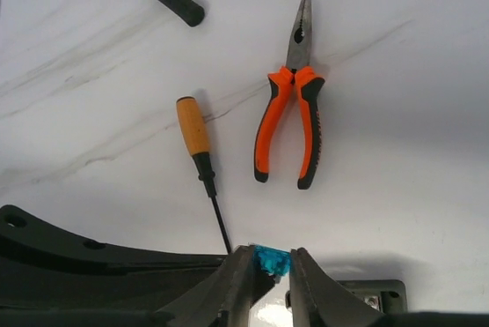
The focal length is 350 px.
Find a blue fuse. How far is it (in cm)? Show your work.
Location: (273, 261)
Opposite edges: (268, 273), (274, 249)
Apparent size = sqrt((274 - 268)**2 + (273 - 249)**2) = 25 px
Physical size ~ 1.1 cm
Distance = focal length * physical size / apparent size = 350 * 1.1 / 25 = 15.4 cm
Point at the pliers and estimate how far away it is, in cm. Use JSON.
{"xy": [295, 73], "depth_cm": 28.2}
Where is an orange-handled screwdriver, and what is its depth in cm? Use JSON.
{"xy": [192, 124], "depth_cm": 32.1}
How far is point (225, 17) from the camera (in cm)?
32.1
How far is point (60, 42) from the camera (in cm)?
42.5
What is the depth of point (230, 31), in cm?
32.0
